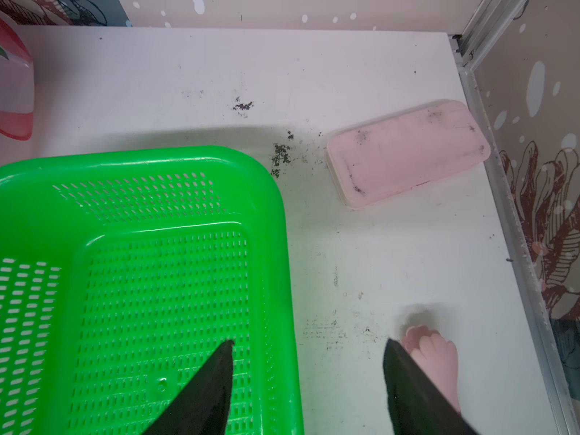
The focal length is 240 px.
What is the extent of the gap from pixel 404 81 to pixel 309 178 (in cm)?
21.6

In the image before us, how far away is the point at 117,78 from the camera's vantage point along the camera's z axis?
0.37m

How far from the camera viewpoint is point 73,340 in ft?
0.87

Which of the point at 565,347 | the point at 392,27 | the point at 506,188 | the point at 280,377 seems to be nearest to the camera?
the point at 280,377

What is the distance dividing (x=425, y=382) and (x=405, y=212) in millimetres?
259

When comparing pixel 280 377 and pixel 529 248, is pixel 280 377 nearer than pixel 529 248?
Yes

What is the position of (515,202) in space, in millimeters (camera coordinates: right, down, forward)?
(341, -21, 339)

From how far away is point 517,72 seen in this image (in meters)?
0.33

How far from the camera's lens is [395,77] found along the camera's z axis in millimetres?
359

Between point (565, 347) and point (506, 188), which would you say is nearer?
point (565, 347)

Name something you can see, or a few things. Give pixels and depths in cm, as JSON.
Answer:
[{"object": "green basket", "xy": [114, 189], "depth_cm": 23.9}]

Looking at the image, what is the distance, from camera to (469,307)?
26.5cm

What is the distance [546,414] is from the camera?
233mm

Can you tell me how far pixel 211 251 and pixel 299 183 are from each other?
130 mm

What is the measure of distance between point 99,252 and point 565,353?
1.877ft

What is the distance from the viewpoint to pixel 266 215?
8.09 inches

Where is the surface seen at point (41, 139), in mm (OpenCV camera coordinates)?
(-317, -94, 342)

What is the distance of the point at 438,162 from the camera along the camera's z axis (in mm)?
283
